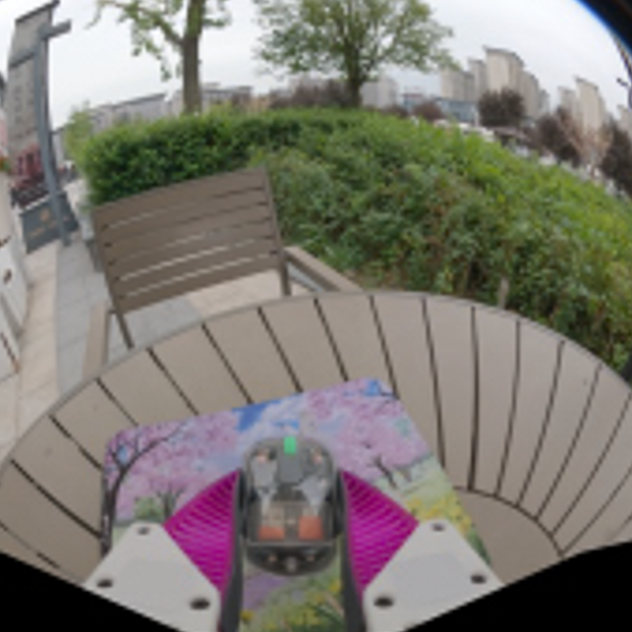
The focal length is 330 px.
Q: please estimate depth for the point at <162, 91>
A) 355.5 cm
B) 621.4 cm
C) 1086.3 cm
A: A)
Q: Which one's further back, the wooden bench located at <192, 241> or the patterned mat located at <342, 420>?
A) the patterned mat
B) the wooden bench
A: B)
Q: How far would I have to move to get from the round wooden table located at <510, 402> to the hedge located at <473, 196> in a straight line?
A) 166.8 cm
B) 350.4 cm
C) 1547.2 cm
D) 736.3 cm
A: A)
